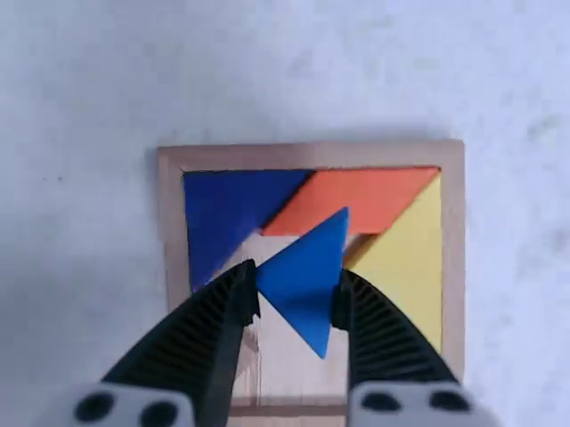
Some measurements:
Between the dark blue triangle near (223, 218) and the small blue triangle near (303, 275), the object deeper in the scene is the dark blue triangle.
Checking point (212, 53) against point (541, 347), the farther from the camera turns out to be point (541, 347).
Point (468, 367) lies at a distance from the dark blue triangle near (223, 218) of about 12.5 centimeters.
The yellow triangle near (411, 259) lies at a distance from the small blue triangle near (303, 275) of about 6.0 centimeters.
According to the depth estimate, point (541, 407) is 18.2 centimeters from the camera.
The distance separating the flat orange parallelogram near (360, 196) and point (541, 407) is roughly 13.2 centimeters.
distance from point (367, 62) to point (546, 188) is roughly 9.1 centimeters
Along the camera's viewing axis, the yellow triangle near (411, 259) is 15.9 centimeters out.
